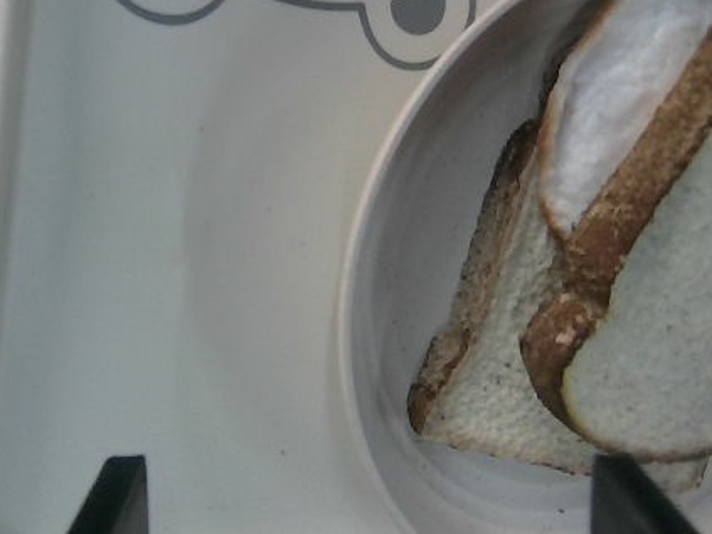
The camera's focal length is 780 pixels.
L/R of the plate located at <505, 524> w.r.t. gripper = right
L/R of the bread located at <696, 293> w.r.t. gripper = right
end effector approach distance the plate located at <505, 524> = 9.6 centimeters
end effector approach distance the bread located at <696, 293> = 5.6 centimeters
